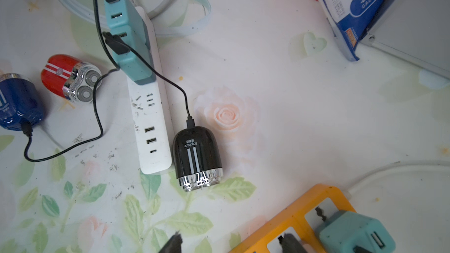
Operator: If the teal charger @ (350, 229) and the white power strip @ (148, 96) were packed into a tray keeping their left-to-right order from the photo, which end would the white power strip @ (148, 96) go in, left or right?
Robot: left
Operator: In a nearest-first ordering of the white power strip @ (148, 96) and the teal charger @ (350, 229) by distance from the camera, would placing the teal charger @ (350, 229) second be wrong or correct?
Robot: wrong
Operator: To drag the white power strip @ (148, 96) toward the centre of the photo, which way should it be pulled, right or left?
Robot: right
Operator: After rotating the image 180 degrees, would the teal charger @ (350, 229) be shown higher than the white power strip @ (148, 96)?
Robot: yes
